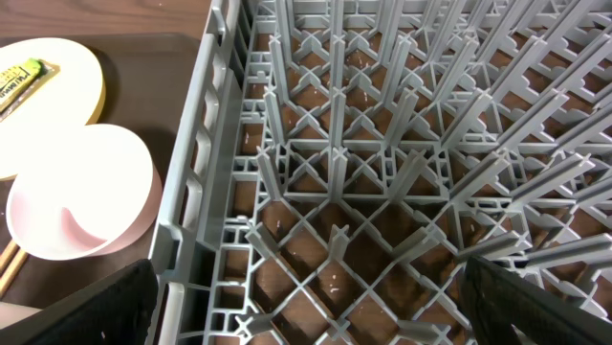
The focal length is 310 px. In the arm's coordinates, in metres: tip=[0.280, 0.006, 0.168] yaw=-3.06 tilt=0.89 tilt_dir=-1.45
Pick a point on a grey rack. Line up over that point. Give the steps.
Grey rack: at (201, 192)
Where the gripper would land: (315, 311)
Offset right in the image ≈ -0.083 m
Offset up in the image ≈ 0.079 m
Image right, in the arm's axes = (cos(yaw), sin(yaw)) = (cos(-3.06), sin(-3.06)) = (-0.997, -0.082)
Image up, in the arm's axes = (-sin(yaw), cos(yaw)) = (0.082, -0.997)
Move = offset right * image right + offset up * image up = -0.083 * (-0.997, -0.082) + 0.079 * (0.082, -0.997) = (0.089, -0.072) m
Goal = tip + move = (0.280, 0.006) + (0.089, -0.072) = (0.369, -0.066) m
Distance to move = sqrt(0.089^2 + (-0.072)^2) = 0.114 m
Lined up before the move (within 0.02 m)? 0.114 >= 0.02, so no
